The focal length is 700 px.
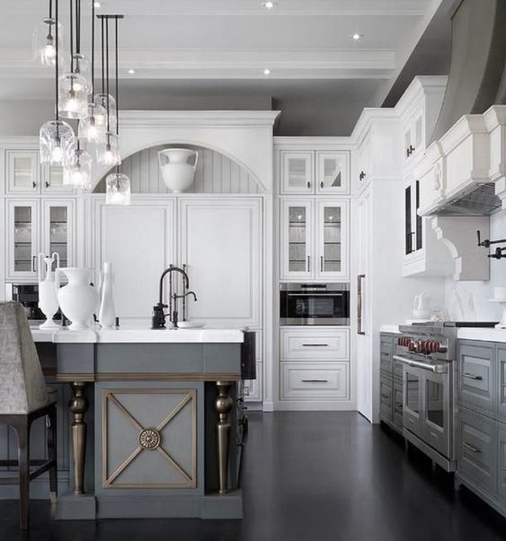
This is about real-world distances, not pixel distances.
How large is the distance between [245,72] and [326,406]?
128 inches

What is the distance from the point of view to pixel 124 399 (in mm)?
3260

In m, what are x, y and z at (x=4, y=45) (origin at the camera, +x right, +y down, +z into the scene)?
(-2.19, -1.99, 6.18)

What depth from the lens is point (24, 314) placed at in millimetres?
3102

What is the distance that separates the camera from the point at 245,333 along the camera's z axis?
4723 millimetres

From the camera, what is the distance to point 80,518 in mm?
3189

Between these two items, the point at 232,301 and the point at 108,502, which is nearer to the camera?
the point at 108,502

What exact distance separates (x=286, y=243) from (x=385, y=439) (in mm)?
2377

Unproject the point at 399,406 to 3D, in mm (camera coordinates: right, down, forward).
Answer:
(1070, 994, 5098)

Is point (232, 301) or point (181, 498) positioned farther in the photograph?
point (232, 301)

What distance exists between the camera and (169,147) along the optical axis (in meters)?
7.13

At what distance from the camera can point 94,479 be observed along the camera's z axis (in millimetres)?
3270

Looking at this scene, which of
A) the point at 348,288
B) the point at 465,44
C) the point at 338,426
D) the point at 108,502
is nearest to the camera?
the point at 108,502

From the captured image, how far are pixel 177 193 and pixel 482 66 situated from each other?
11.8 ft

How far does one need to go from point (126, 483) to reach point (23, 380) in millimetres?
687

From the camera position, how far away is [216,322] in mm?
6727

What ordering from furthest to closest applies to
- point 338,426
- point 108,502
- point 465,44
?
point 338,426, point 465,44, point 108,502

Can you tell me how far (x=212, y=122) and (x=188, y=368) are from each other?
400cm

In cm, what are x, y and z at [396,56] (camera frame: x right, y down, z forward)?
(126, -188, 611)

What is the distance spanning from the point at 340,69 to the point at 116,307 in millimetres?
3047

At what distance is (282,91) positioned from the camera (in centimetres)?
695

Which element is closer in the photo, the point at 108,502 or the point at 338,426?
the point at 108,502

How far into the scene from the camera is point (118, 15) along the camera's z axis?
16.5ft
